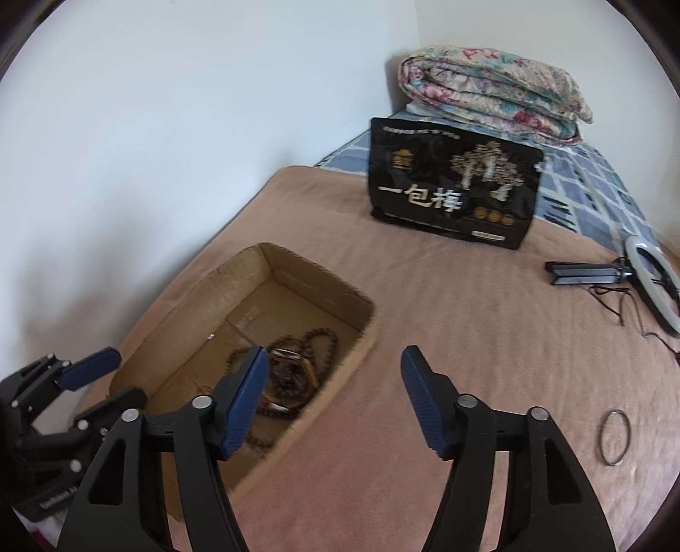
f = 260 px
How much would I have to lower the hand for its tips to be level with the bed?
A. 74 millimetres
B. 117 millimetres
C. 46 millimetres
B.
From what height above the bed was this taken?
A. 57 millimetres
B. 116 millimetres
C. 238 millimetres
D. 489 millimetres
C.
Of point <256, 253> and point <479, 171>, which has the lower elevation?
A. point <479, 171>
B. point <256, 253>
B.
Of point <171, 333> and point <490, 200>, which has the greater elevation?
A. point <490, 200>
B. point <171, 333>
A.
